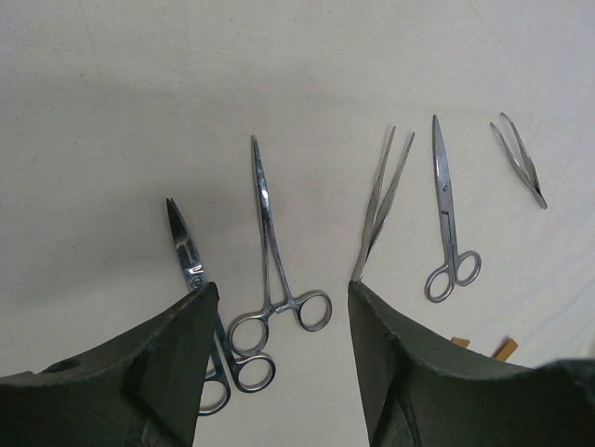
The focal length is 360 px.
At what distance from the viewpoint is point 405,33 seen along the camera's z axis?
0.19m

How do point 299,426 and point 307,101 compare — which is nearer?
point 307,101

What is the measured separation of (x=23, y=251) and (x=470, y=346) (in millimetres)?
325

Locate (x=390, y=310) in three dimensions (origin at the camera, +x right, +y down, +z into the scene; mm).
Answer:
(27, 26, 111)

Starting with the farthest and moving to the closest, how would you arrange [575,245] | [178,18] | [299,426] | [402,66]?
1. [575,245]
2. [299,426]
3. [402,66]
4. [178,18]

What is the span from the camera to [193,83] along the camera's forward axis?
15.7cm

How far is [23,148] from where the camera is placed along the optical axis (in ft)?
0.46

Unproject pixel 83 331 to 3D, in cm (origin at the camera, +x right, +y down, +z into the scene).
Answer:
(-10.7, 5.1, 17.5)

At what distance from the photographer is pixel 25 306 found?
0.16m

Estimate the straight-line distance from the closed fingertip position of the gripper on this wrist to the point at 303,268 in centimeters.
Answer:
6.8

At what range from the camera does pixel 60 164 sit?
0.485 ft

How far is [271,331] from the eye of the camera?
0.727ft

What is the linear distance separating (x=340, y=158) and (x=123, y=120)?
108 mm

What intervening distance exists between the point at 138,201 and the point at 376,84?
13.4 cm

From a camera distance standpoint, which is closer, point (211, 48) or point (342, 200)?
point (211, 48)

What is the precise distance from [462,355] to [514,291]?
282 mm

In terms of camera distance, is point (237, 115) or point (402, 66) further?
point (402, 66)

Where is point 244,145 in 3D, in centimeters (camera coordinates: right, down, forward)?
(-2.8, -3.9, 17.6)

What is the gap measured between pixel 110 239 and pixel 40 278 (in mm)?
33

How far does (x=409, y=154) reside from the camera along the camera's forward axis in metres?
0.22

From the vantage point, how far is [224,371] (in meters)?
0.22

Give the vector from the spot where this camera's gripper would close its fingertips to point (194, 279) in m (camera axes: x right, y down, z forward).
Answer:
(-0.048, 0.003, 0.040)

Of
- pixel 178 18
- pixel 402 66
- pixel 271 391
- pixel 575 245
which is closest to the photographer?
pixel 178 18

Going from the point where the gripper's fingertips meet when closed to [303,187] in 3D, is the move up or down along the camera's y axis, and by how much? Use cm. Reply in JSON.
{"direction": "up", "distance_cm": 4.5}

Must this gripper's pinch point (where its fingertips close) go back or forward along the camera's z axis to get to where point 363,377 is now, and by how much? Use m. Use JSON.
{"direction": "back", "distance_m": 0.028}

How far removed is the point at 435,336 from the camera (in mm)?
91

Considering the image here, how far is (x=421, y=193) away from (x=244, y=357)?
0.15 metres
